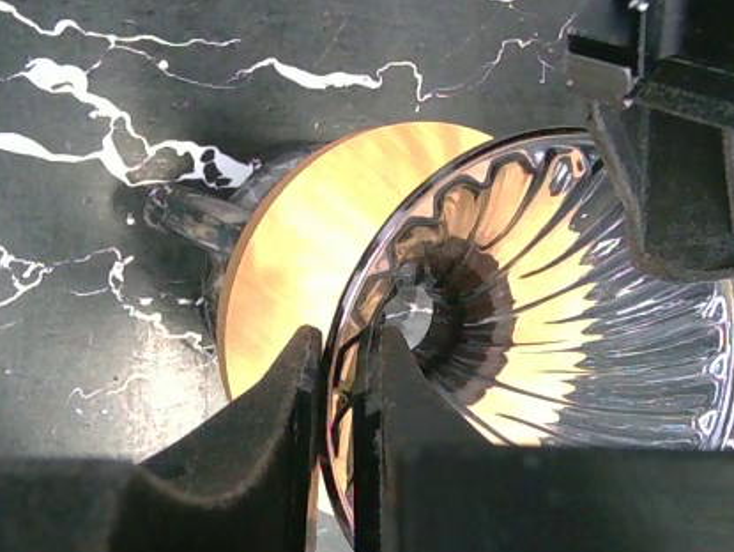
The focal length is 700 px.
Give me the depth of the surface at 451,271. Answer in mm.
195 mm
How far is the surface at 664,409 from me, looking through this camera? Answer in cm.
17.7 cm
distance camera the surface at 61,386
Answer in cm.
26.7 cm
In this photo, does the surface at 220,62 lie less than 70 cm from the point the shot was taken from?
yes
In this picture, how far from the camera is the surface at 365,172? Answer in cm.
20.1 cm
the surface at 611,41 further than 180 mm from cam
no
